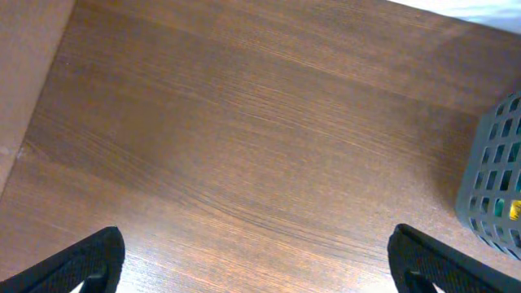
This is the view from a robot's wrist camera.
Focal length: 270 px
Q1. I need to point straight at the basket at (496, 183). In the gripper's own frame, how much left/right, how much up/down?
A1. 283 millimetres to the right, 105 millimetres down.

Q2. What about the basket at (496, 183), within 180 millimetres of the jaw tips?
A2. No.

